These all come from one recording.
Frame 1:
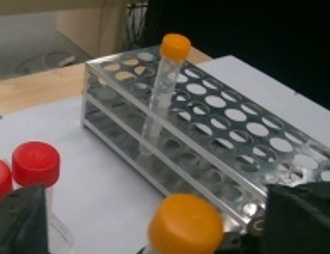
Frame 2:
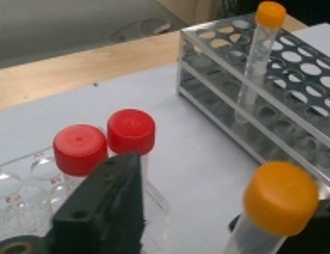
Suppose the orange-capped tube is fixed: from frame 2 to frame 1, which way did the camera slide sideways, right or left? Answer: right
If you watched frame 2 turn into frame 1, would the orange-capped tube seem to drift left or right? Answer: left
